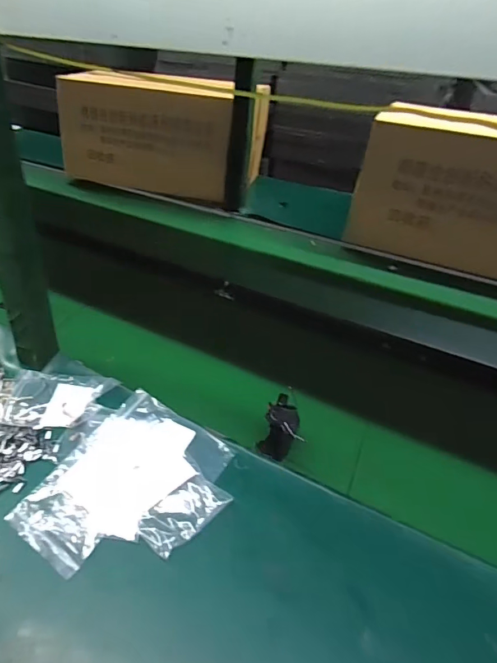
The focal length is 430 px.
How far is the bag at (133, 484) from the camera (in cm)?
47.8
